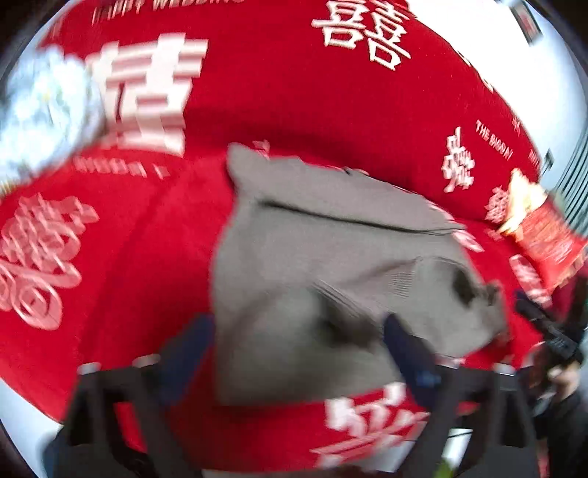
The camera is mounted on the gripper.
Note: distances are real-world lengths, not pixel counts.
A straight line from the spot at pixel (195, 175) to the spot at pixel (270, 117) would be 19.4 centimetres long.
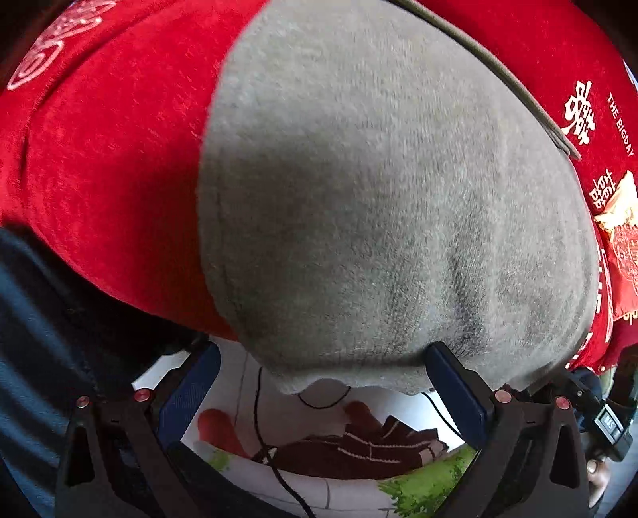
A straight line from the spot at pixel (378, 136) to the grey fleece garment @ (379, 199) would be 2.4 centimetres long.
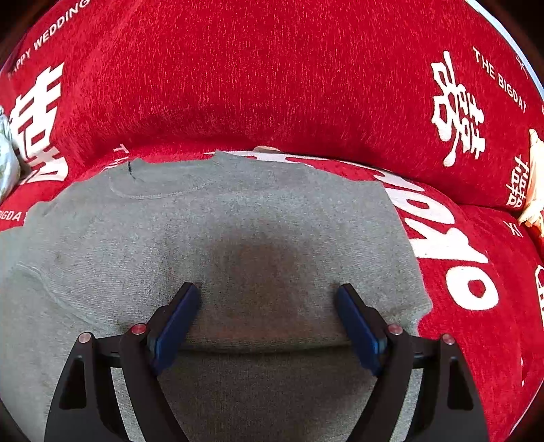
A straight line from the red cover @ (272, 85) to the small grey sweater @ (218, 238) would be 18.2 centimetres long.
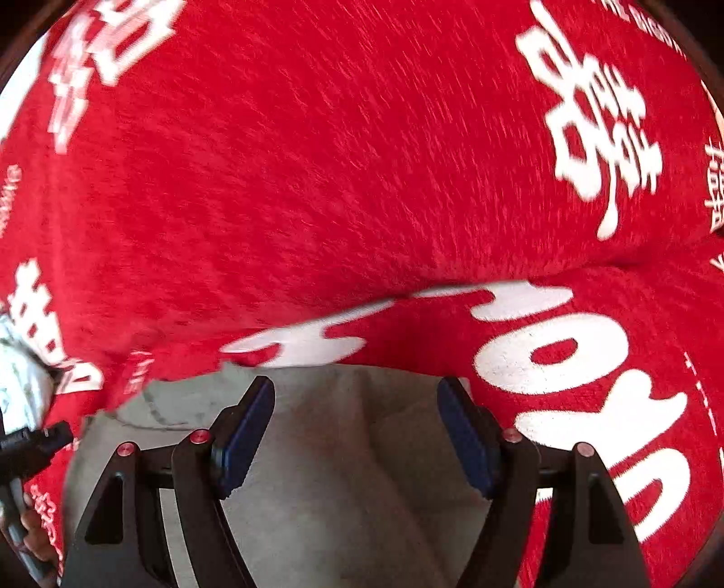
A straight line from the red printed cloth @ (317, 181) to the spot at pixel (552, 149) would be 15.8 centimetres long.
